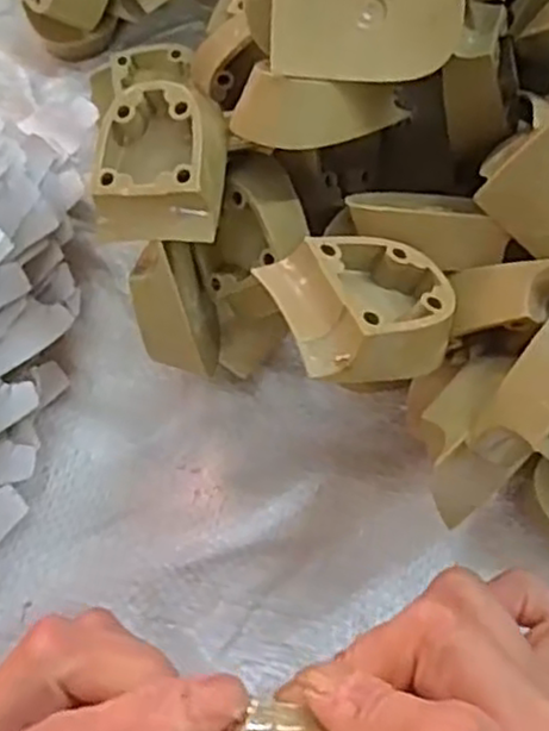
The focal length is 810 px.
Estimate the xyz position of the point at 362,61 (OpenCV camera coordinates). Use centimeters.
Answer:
(2.7, -9.5, 24.7)

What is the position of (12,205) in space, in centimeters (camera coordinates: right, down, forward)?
(-9.7, -5.9, 28.8)

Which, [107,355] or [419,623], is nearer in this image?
[419,623]

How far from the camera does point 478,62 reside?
258 mm

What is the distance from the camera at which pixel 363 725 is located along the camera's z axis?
175 mm

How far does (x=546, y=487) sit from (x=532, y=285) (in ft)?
0.276

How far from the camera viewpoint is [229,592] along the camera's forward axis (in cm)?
28.4

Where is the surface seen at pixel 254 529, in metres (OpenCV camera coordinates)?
(-0.007, 0.056, 0.282)

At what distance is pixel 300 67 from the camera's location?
246mm

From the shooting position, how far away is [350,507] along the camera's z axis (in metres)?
0.288

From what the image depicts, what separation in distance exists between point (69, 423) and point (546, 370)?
0.174 meters

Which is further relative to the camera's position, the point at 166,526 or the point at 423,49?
the point at 166,526

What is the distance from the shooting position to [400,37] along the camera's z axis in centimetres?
24.6

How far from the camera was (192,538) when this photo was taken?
0.279 metres

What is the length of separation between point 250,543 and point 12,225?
0.143 metres

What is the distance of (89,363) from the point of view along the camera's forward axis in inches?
12.37

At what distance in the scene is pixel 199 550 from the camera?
10.95 inches

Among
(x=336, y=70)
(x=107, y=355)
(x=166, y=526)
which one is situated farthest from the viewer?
(x=107, y=355)

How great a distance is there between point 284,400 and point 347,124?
0.360 feet

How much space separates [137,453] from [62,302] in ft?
0.209

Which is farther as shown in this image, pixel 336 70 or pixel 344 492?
pixel 344 492

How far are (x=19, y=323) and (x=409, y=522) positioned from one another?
0.517ft

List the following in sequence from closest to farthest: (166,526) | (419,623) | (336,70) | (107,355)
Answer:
1. (419,623)
2. (336,70)
3. (166,526)
4. (107,355)
